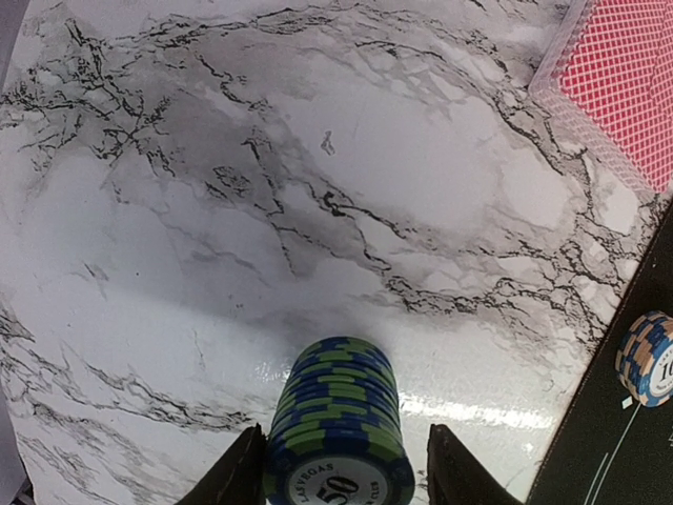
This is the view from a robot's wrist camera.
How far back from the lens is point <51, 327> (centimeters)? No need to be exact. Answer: 13
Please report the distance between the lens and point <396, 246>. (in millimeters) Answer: 121
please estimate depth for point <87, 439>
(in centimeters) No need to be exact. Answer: 14
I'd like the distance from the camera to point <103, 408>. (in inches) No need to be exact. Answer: 5
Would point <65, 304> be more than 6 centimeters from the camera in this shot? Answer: yes
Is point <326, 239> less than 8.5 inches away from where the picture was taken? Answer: yes
